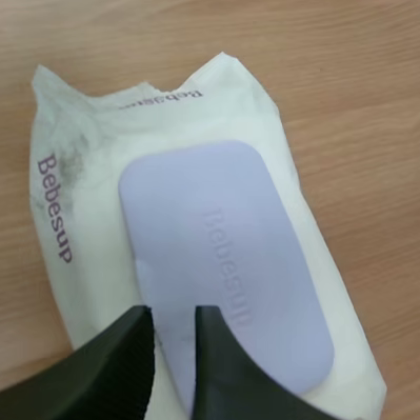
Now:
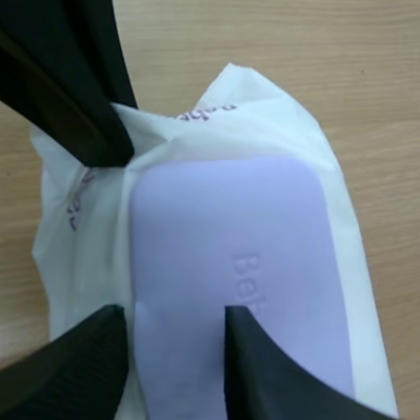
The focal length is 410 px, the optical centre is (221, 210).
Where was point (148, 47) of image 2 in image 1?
[135, 70]
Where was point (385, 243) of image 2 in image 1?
[355, 213]
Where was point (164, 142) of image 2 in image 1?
moved
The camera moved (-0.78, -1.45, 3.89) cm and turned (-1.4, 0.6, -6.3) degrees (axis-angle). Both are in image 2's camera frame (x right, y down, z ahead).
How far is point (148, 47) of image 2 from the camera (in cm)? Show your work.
Same point in image 1: (135, 70)
Lens distortion: small
Without the rotation = (135, 70) rotated by (1.4, -0.6, 6.3) degrees = (146, 49)
Disparity in x = 146 − 148 = -2 px, too small to triangulate
Depth by eye ≈ 21.8 cm
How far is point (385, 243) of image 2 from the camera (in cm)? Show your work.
Same point in image 1: (355, 213)
Lens distortion: small
Without the rotation = (355, 213) rotated by (1.4, -0.6, 6.3) degrees = (350, 217)
Disparity in x = 350 − 385 = -35 px
Pixels from centre = 350 − 221 = 129 px
Depth = (focal length × move right − pixels from centre × move ahead) / disparity = (410 × (-0.78) − 129 × 3.89) / (-35) = (-319.8 − 501.81) / (-35) = -821.61 / (-35) = 23.5 cm
